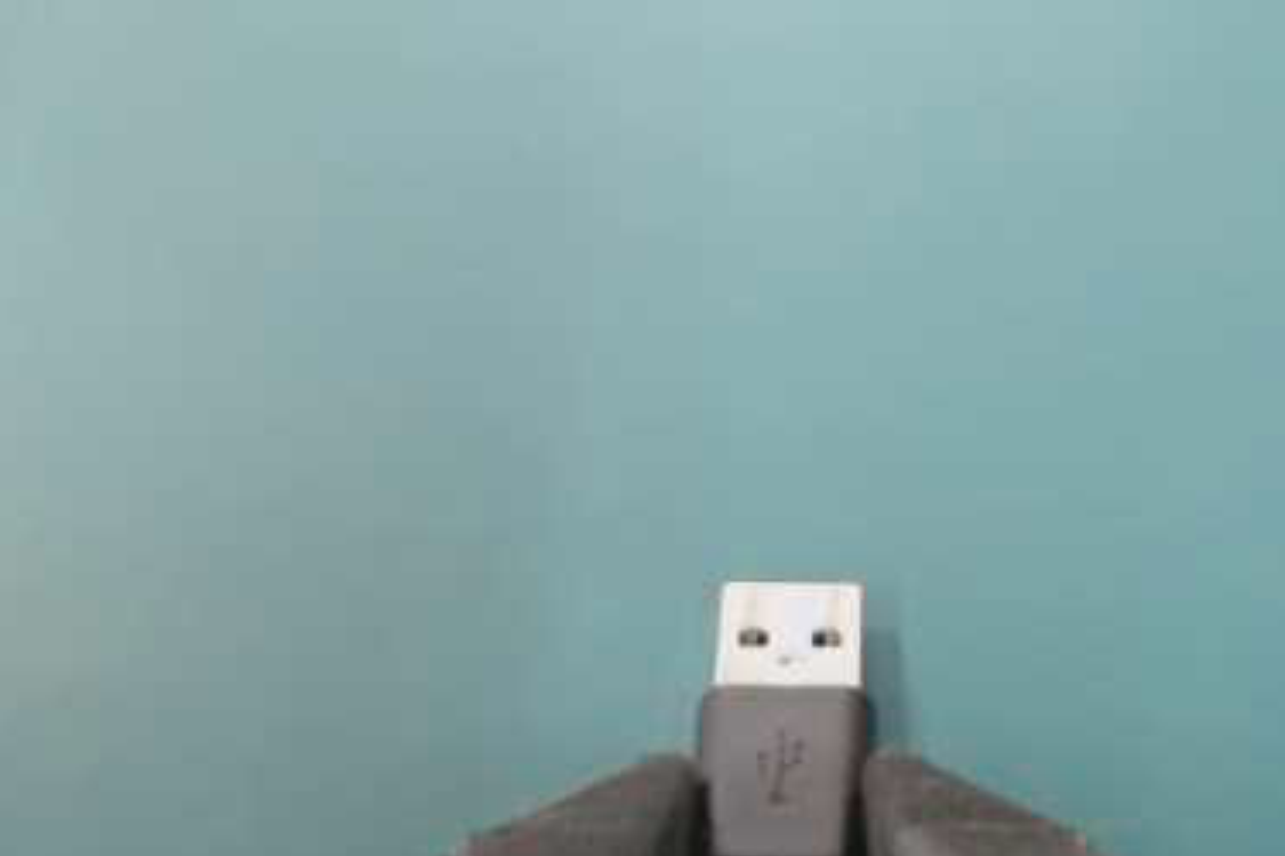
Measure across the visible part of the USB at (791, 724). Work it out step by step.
True size ≈ 1.2 cm
Edge pixels: (704, 724), (865, 724)
Apparent size = 865 - 704 = 161 px
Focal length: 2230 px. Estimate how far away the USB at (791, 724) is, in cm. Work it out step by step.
Distance from the camera = focal length × true size / apparent size = 2230 × 1.2 / 161 = 16.6 cm
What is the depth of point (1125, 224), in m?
0.21
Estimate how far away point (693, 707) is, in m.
0.18
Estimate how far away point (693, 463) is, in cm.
19.3
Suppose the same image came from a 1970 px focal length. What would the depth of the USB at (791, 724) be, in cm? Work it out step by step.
Distance from the camera = focal length × true size / apparent size = 1970 × 1.2 / 161 = 14.7 cm
